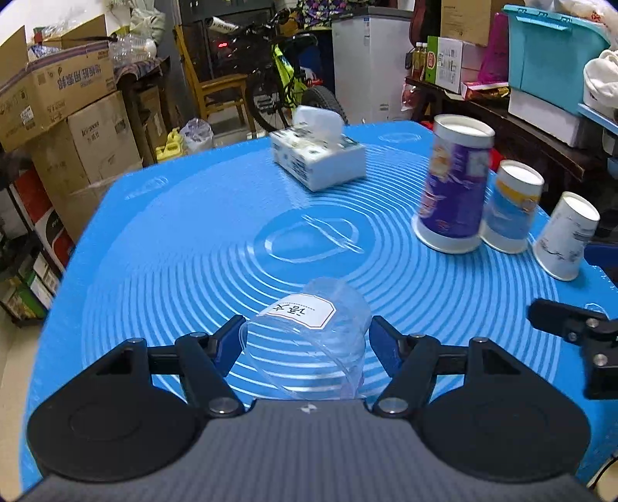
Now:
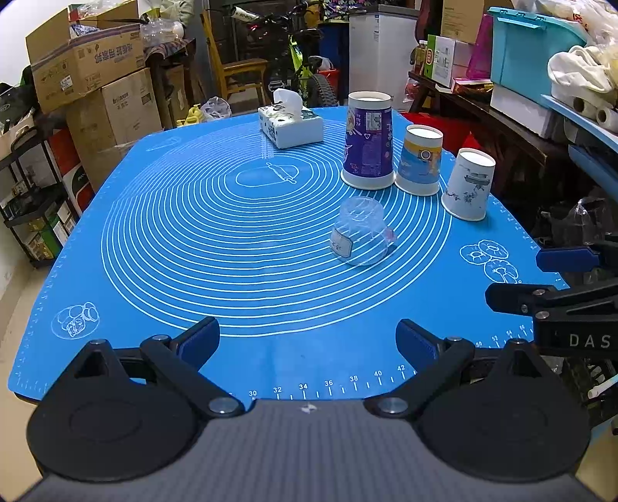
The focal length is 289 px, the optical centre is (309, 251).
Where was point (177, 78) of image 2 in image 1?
[152, 101]
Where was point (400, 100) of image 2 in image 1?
[398, 109]
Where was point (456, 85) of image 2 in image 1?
[468, 91]
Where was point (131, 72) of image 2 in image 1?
[100, 97]
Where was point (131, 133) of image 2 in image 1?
[105, 168]
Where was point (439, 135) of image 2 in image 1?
[538, 177]
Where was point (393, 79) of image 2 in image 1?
[387, 86]
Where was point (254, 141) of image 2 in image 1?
[272, 181]
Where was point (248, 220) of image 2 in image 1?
hidden
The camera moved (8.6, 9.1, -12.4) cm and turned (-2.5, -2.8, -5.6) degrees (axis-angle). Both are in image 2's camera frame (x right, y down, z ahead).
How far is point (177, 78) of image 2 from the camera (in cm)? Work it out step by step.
Match in image 1: (152, 101)
Lens distortion: too large to triangulate
Depth ≈ 139.1 cm
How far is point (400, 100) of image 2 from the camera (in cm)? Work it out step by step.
Match in image 1: (398, 109)
Lens distortion: too large to triangulate
Depth ≈ 141.8 cm
